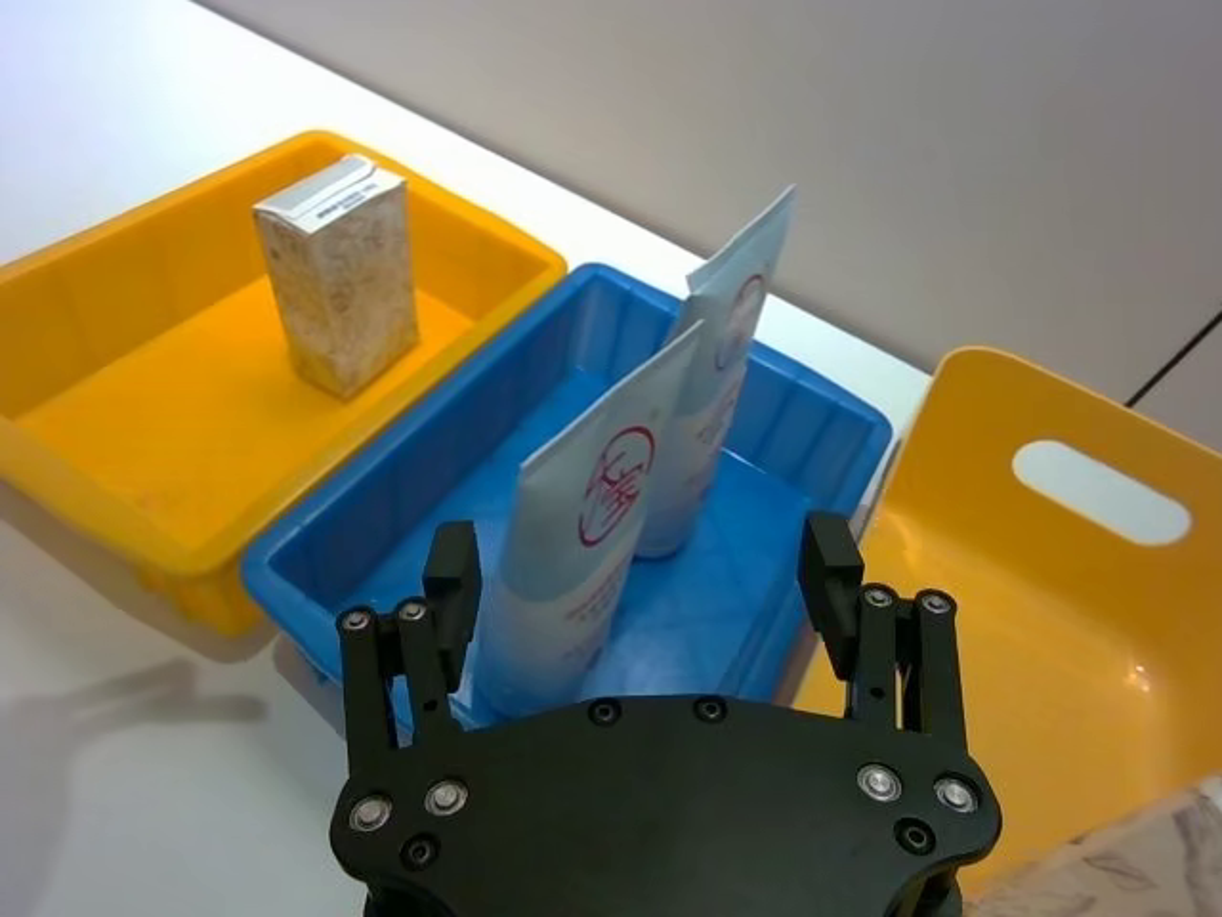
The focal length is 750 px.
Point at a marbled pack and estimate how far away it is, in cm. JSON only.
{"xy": [340, 266], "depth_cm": 33.7}
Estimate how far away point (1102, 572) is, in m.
0.372
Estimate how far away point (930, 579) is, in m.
0.394
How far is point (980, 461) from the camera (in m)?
0.368
